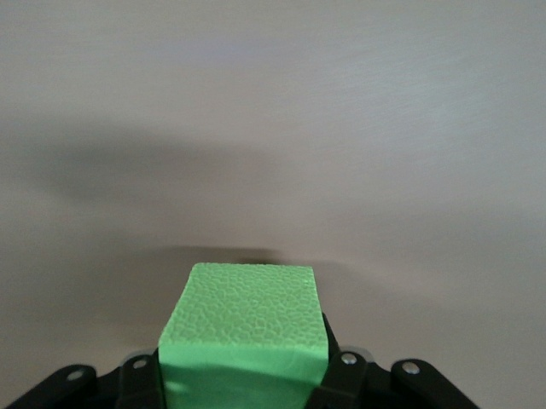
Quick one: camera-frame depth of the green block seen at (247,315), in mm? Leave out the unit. 120
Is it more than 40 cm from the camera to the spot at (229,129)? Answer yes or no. no
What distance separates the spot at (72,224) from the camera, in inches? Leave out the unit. 7.2
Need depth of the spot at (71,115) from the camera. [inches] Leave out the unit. 6.7
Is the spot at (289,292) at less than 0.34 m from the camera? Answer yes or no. yes
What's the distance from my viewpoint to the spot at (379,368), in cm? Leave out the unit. 11.5
